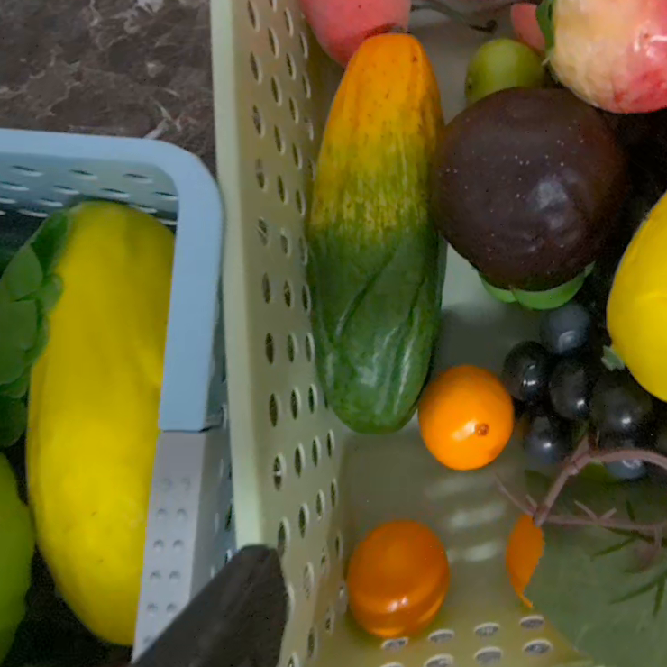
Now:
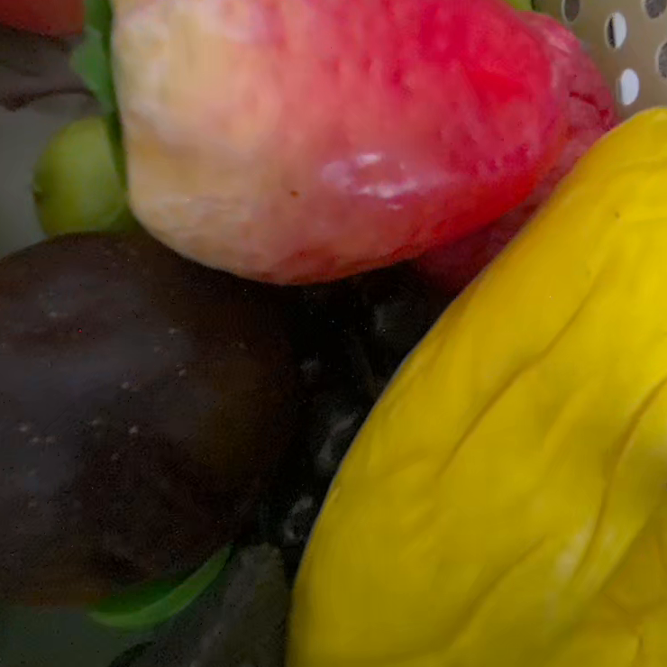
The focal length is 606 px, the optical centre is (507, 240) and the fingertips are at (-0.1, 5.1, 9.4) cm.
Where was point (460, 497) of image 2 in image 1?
out of view
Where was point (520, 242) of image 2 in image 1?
out of view
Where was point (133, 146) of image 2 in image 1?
[561, 20]
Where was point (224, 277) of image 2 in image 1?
[592, 102]
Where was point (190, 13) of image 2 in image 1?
out of view
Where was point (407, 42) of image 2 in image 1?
out of view
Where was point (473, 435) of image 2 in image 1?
out of view
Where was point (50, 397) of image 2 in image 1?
[525, 145]
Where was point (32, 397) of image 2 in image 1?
[517, 145]
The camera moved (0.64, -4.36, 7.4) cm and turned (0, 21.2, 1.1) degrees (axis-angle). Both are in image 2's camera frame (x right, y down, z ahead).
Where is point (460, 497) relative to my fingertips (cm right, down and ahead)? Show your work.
Match in image 1: out of view, so can't triangulate
Depth by eye ≈ 8.8 cm
Right of the camera ≈ -0.7 cm
Down from the camera ≈ 3.5 cm
From the fingertips = (right, down, depth) − fingertips = (-0.7, 3.5, 8.8) − (-0.1, 5.1, 9.4) = (-0.6, -1.6, -0.6) cm
Between the fingers? maybe
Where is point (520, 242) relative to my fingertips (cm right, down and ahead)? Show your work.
Match in image 1: out of view, so can't triangulate
Depth by eye ≈ 11.0 cm
Right of the camera = (x − centre x) × depth / focal length = (520 − 507) × 11.0 / 606 = 0.2 cm
Down from the camera = (y − centre y) × depth / focal length = (242 − 240) × 11.0 / 606 = 0.0 cm
From the fingertips = (right, down, depth) − fingertips = (0.2, 0.0, 11.0) − (-0.1, 5.1, 9.4) = (0.3, -5.1, 1.6) cm
Between the fingers? no
